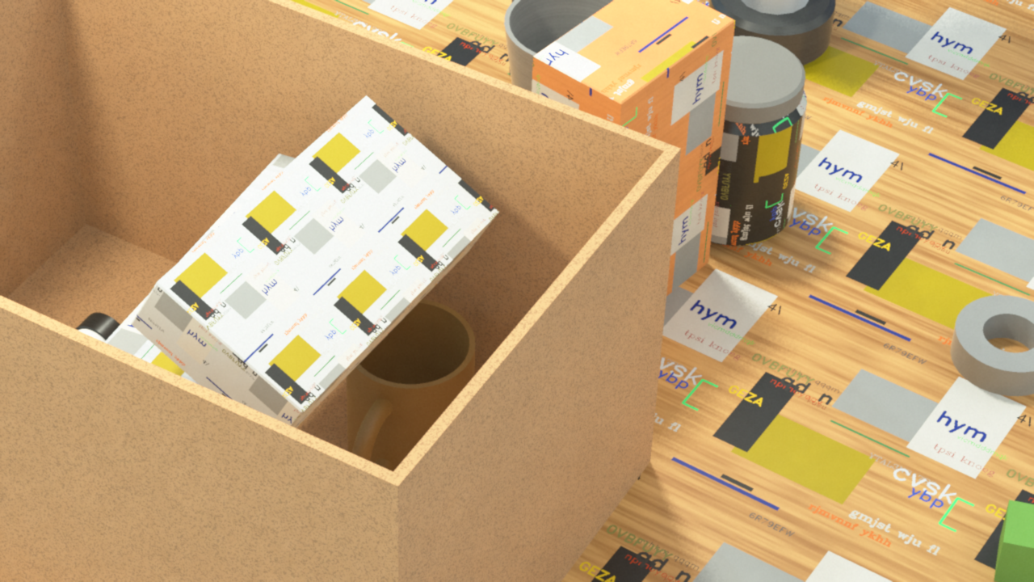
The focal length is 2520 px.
Measured point to point, the box @ (315, 267) and the jar @ (759, 142) are 0.35 m apart.
The jar @ (759, 142) sits deeper in the scene than the box @ (315, 267), by 0.25 m.
The distance between the lens and the point at (1010, 336) is 1.45 m.
The point at (197, 25) sits 1.34 m from the camera.
The camera is separated from the point at (500, 441) by 1.14 m.
The straight-line distance between the point at (574, 374) and the point at (500, 441) is 0.07 m.
